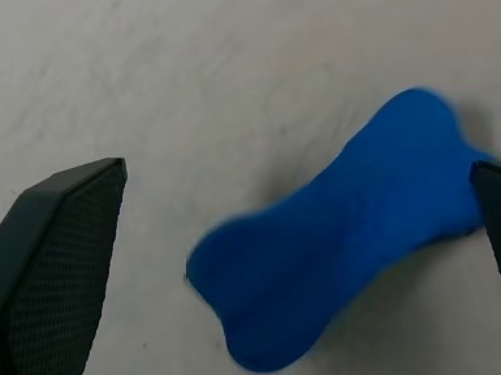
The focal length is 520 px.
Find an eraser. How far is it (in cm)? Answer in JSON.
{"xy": [344, 225], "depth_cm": 12.2}
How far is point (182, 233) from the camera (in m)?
0.14
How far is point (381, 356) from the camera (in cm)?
10.6
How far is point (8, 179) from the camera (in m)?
0.16
